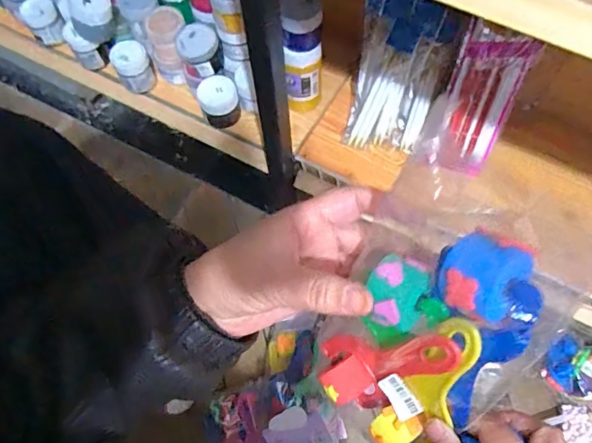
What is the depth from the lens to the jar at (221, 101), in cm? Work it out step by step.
Edges: (218, 74), (218, 128)
True span parallel to the image plane ≈ 8.7 cm
Span in the image = 128 - 74 = 54 px
Focal length ≈ 470 px
Depth = focal length * true span / span in the image = 470 * 8.7 / 54 = 75.7 cm
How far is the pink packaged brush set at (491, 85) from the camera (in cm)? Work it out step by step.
Edges: (508, 29), (453, 169)
True span parallel to the image plane ≈ 22.3 cm
Span in the image = sqrt((508 - 453)^2 + (169 - 29)^2) = 150 px
Depth = focal length * true span / span in the image = 470 * 22.3 / 150 = 69.9 cm
